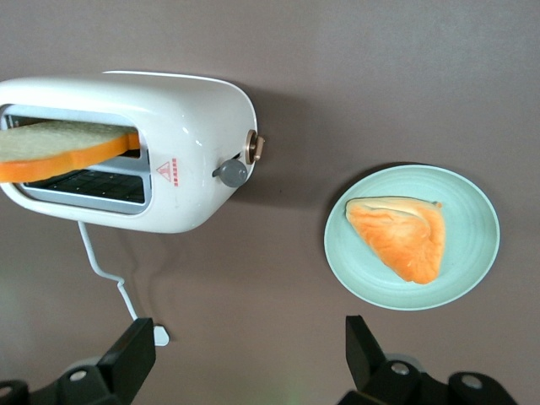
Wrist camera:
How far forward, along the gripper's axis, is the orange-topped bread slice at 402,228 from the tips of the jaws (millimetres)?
~215 millimetres

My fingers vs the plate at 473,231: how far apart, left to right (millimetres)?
right 249 millimetres

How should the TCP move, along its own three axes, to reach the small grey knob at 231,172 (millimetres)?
left 26 millimetres; up 63 millimetres; forward 124 millimetres

